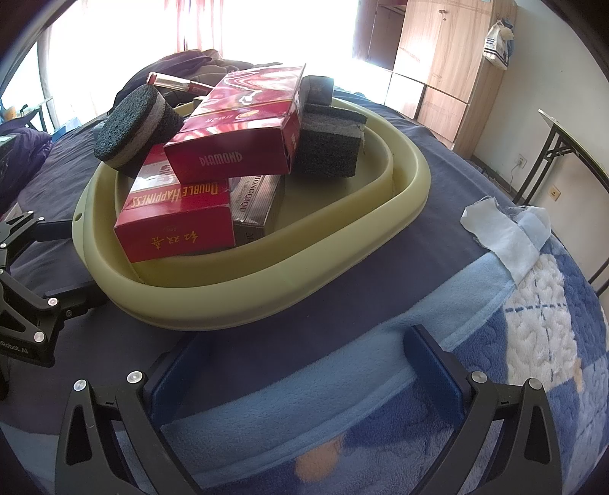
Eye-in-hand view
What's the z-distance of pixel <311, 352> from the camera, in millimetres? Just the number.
109
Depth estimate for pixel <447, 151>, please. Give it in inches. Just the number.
9.8
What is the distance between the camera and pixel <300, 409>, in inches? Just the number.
3.4
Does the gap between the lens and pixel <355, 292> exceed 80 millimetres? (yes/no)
Yes.
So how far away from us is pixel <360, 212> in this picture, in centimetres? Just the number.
11.8
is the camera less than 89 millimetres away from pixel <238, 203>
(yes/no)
No.
